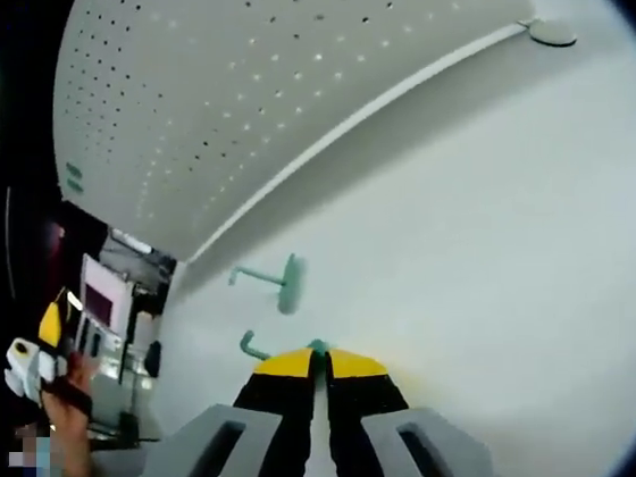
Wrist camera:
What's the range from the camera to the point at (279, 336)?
162 millimetres
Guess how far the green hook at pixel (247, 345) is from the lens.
180 millimetres
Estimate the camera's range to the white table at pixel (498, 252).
81 millimetres
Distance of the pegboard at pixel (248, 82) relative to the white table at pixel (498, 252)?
225 millimetres
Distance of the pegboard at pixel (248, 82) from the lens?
179 millimetres
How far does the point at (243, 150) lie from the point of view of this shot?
246 millimetres
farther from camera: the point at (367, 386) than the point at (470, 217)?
No
